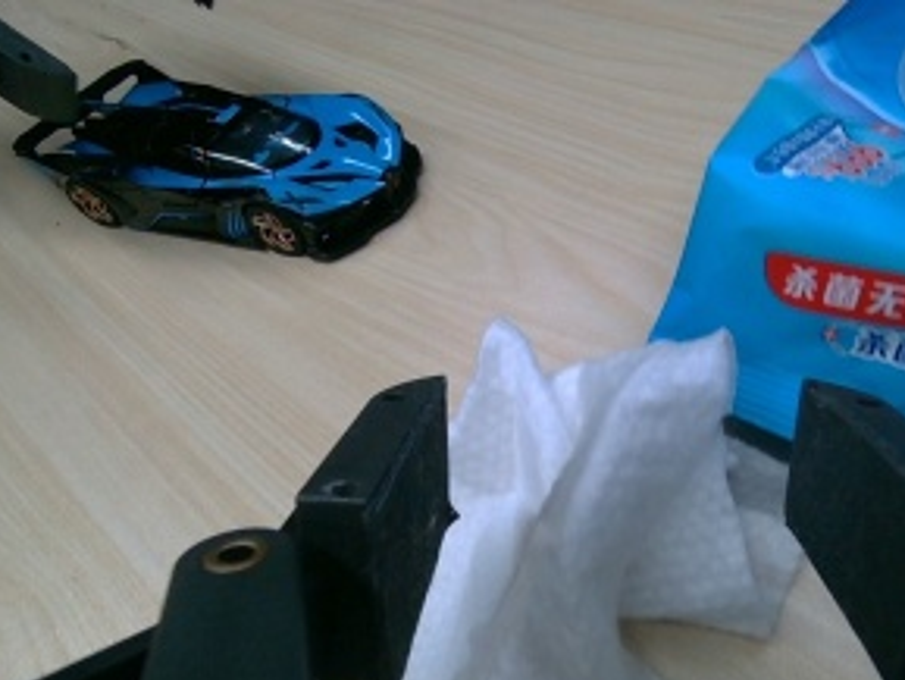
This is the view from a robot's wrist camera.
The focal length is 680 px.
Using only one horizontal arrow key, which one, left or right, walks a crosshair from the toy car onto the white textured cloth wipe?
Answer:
right
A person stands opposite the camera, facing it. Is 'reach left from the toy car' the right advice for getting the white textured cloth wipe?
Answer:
yes
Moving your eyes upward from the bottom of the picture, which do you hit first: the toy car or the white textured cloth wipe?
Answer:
the white textured cloth wipe
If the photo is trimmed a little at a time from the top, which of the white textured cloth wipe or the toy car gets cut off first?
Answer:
the toy car
